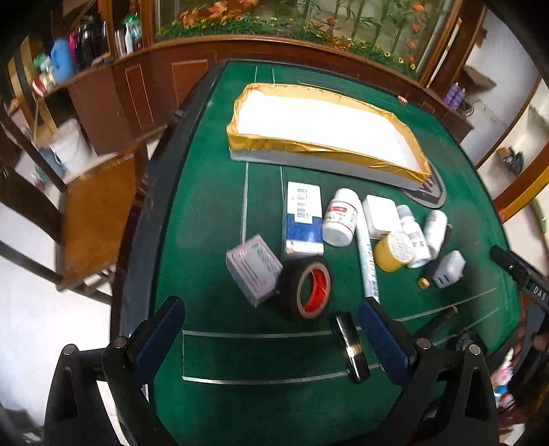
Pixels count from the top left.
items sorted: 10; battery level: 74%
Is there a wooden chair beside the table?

Yes, a wooden chair stands to the left of the table.

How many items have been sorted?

10 items

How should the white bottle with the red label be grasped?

Gently, around its sides.

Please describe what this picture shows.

A robotic gripper is positioned above a green table holding bottles, small boxes and other small items, with a gold-edged tray at the far end and a wooden chair to the left.

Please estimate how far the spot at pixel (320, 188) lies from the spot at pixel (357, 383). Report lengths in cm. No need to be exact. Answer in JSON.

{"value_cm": 23}

